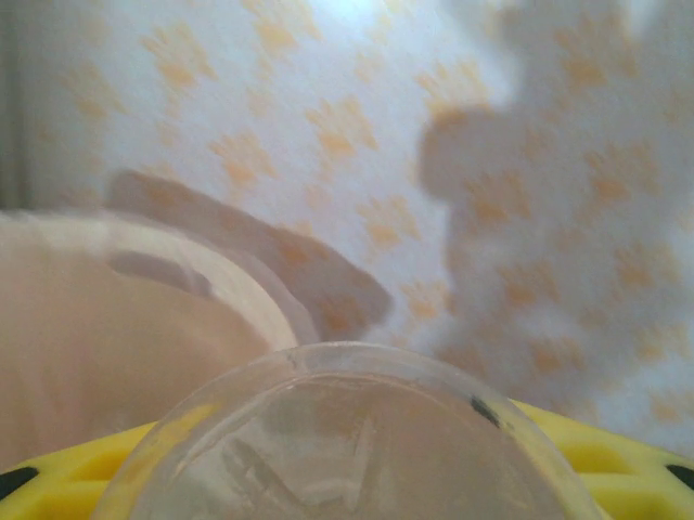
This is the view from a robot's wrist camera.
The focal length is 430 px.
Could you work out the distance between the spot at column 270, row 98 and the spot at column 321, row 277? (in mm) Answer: 179 millimeters
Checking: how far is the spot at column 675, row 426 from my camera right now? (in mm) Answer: 456 millimeters
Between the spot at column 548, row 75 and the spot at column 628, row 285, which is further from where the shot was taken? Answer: the spot at column 628, row 285
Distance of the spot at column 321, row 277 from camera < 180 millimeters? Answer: no
